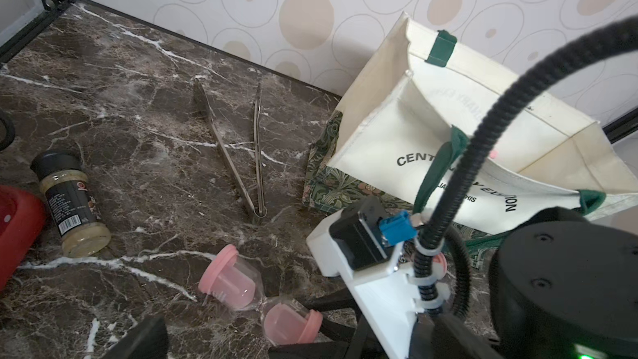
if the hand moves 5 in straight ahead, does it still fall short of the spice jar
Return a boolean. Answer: true
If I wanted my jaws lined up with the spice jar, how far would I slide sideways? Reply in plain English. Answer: The lateral offset of the spice jar from the gripper fingertips is 8.8 in left.
